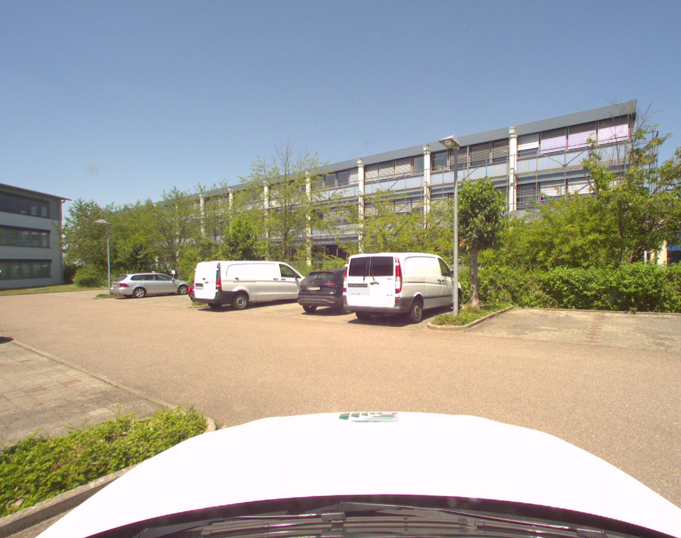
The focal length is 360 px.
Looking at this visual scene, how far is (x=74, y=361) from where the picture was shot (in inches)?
271

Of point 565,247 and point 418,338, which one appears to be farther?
point 565,247

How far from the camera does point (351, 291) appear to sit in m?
9.73

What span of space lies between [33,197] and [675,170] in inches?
2050

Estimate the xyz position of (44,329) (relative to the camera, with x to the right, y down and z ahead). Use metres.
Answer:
(-8.43, 1.73, 10.90)

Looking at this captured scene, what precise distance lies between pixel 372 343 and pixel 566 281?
7884mm

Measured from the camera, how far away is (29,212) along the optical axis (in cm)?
3979

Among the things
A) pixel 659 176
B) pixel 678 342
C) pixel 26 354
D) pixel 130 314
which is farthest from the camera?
pixel 130 314

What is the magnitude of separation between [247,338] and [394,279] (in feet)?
12.3

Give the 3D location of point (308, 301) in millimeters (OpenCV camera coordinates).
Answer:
(-994, 1053, 11705)

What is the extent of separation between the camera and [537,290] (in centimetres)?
1168

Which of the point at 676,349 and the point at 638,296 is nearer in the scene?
the point at 676,349

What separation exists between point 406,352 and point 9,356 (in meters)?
7.82

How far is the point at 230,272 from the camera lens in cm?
1381

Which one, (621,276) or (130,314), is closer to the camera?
(621,276)

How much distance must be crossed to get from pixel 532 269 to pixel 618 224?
2984mm

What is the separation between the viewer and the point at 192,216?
36845mm

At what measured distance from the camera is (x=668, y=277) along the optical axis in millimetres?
9576

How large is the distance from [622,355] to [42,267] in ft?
168

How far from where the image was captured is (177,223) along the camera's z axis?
108 ft

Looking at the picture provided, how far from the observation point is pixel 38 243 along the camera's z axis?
134 feet

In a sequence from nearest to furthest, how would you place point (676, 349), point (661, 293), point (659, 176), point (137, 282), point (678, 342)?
point (676, 349) < point (678, 342) < point (661, 293) < point (659, 176) < point (137, 282)

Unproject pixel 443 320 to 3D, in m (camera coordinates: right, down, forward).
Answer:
(2.48, 1.22, 8.45)
